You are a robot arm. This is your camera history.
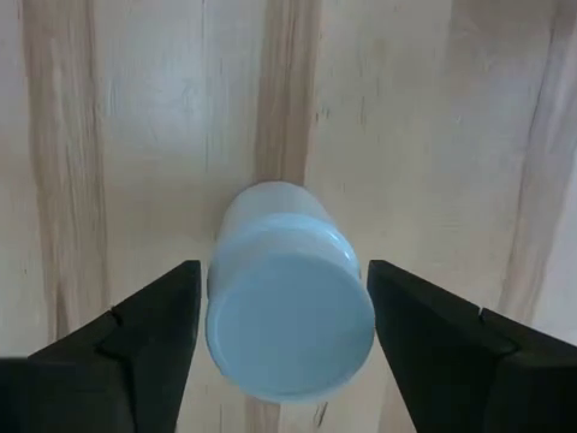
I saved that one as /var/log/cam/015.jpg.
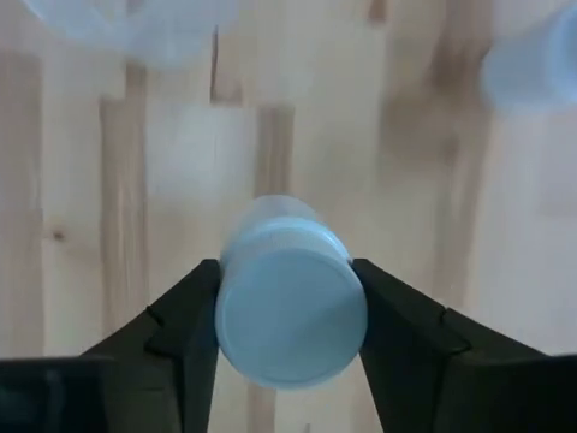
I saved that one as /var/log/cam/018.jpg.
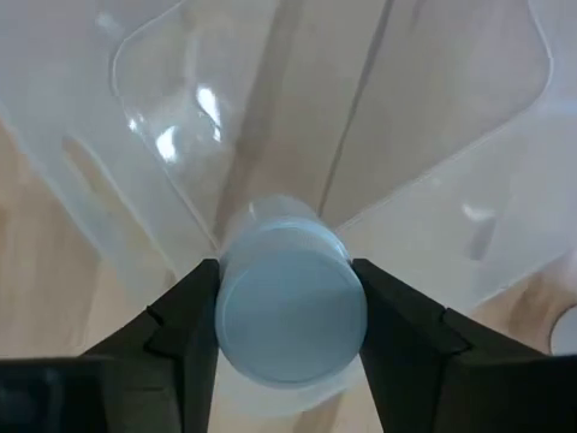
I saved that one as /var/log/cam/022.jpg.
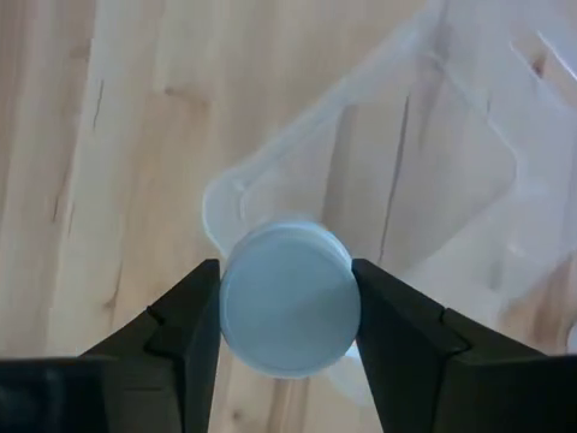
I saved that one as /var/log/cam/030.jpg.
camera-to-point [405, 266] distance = 0.277 meters
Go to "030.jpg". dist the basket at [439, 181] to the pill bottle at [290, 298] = 0.213 meters
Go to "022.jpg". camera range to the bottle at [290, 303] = 0.088 meters
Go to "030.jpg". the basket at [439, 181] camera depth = 0.276 meters
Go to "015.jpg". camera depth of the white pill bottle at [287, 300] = 0.082 meters
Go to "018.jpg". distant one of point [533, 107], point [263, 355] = point [533, 107]
